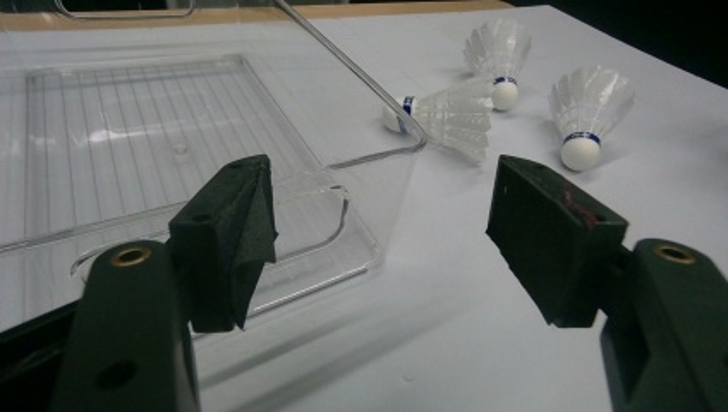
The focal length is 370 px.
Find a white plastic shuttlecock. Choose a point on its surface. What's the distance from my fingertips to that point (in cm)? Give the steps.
Where the fingertips would meet: at (381, 190), depth ≈ 10.8 cm
White plastic shuttlecock: at (593, 93), depth ≈ 28.4 cm
Forward = object depth - fingertip depth = 28.4 - 10.8 = 17.6 cm
Right of the fingertips ≈ 17.0 cm
Down from the fingertips ≈ -8.2 cm
Distance = √(forward² + right² + down²) = √(17.6² + 17.0² + (-8.2)²) = 25.8 cm
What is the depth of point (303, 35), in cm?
21.5
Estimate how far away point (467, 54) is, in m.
0.36
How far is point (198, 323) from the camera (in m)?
0.08
